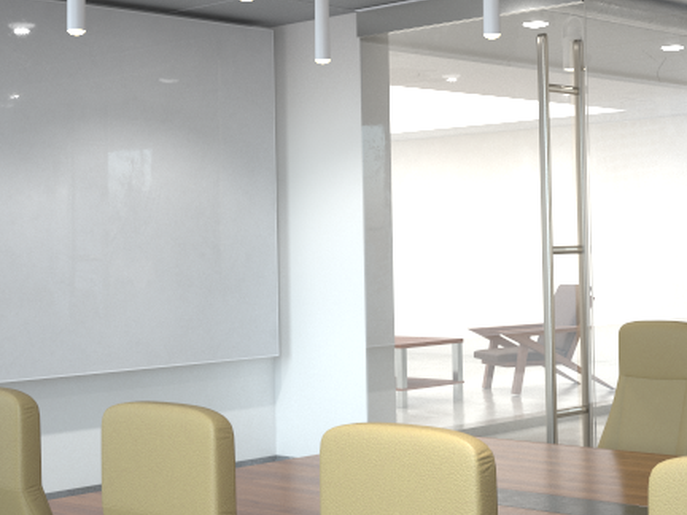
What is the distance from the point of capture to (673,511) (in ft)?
7.82

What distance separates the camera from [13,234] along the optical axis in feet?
29.9

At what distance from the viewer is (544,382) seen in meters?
9.08

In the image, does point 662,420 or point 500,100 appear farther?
point 500,100

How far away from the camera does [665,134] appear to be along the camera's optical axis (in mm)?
8387

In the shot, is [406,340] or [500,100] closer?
[500,100]

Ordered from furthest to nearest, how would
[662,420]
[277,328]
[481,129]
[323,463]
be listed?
[277,328], [481,129], [662,420], [323,463]

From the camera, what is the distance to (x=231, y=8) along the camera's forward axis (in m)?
10.1

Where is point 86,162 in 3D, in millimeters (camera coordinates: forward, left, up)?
(9499, 1708, 634)

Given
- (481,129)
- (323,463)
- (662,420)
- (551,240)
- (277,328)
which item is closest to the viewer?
(323,463)

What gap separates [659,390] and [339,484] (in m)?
3.74

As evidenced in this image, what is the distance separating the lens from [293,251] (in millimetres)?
10782

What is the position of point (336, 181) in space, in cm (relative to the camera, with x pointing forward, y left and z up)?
(1044, 5, 56)

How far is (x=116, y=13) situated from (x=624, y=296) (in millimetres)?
3933

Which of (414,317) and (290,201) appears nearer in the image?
(414,317)

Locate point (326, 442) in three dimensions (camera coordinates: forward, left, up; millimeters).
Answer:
(2983, 34, -387)

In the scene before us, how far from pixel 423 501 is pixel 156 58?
751 centimetres

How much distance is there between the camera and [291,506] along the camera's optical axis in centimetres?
486

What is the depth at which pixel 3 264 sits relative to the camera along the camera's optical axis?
9056 millimetres

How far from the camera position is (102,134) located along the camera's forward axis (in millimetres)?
9586

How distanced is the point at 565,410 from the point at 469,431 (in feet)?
2.79

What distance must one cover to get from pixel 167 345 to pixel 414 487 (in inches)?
287

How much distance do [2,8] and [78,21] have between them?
150 inches
